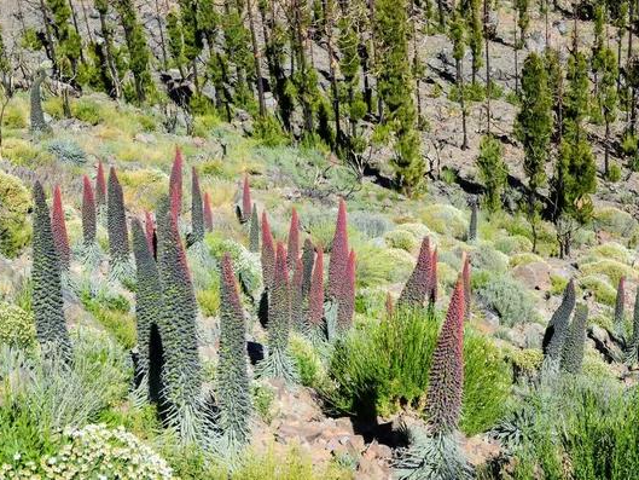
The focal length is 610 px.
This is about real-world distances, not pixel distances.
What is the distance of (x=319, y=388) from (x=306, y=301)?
120cm

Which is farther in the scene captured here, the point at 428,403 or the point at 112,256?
the point at 112,256

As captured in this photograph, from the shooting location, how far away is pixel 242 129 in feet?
93.3

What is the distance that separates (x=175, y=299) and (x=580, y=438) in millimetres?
3390

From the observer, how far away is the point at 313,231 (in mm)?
14323

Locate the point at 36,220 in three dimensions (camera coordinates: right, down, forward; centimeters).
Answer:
(-253, -17, 554)

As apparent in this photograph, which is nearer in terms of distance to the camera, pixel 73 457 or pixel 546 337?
pixel 73 457

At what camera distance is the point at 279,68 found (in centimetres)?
3578

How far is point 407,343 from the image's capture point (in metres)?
6.67

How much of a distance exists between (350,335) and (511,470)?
2.39m

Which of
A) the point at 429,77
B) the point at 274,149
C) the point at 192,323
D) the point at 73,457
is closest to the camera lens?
the point at 73,457

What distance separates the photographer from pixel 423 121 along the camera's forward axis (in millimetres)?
39617

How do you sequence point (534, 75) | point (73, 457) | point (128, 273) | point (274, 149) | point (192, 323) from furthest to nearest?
point (534, 75) → point (274, 149) → point (128, 273) → point (192, 323) → point (73, 457)

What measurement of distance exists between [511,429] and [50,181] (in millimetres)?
9438

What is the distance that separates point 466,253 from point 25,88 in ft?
57.2

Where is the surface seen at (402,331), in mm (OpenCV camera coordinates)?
(911, 1003, 6705)

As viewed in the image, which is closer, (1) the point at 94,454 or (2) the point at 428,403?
(1) the point at 94,454

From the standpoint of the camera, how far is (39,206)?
18.2 feet

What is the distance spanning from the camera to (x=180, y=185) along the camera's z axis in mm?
11059

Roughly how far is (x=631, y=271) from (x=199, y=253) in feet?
48.5

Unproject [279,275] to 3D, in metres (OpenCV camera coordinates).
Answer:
(-0.44, 0.39, 6.76)

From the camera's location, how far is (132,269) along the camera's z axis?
8.74 meters

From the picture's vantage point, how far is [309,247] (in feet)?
28.3
